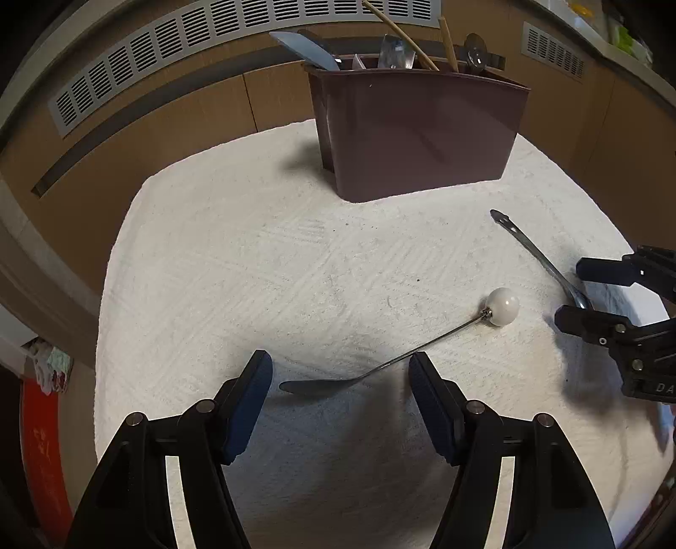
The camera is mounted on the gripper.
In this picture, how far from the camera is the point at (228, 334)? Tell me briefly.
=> The point at (228, 334) is at a depth of 14.0 centimetres.
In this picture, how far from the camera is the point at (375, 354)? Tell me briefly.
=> The point at (375, 354) is at a depth of 12.9 centimetres.
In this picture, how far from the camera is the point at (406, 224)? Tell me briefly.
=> The point at (406, 224) is at a depth of 18.0 centimetres.
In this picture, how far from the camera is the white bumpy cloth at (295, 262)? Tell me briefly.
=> The white bumpy cloth at (295, 262) is at a depth of 16.6 centimetres.
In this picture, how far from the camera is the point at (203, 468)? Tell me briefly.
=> The point at (203, 468) is at a depth of 4.8 centimetres.
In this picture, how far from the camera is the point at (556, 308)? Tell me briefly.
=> The point at (556, 308) is at a depth of 13.2 centimetres.
